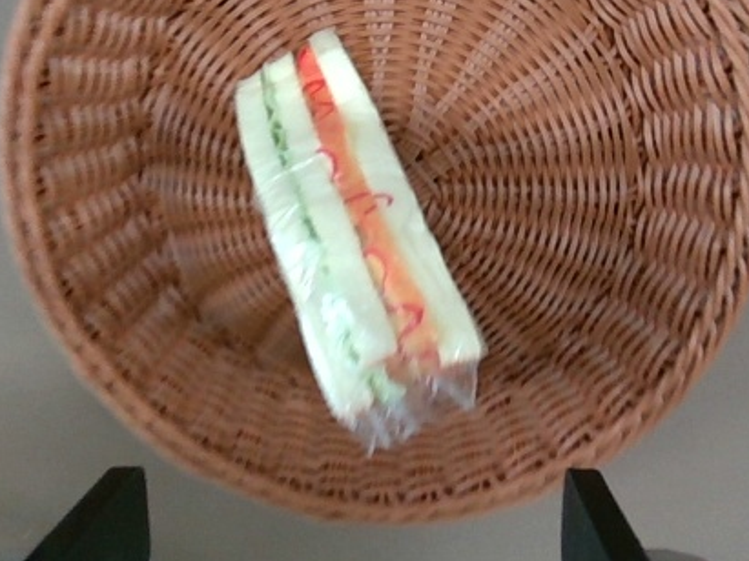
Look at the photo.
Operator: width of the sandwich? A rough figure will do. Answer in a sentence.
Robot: The physical width of the sandwich comes out to 5 centimeters.
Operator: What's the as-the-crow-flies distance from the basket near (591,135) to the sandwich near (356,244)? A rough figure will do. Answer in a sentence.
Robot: In the real scene, the basket and the sandwich are separated by 13 centimeters, point to point.
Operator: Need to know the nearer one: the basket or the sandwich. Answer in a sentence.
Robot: In the comparison between the basket and the sandwich, the closer to the camera is the sandwich.
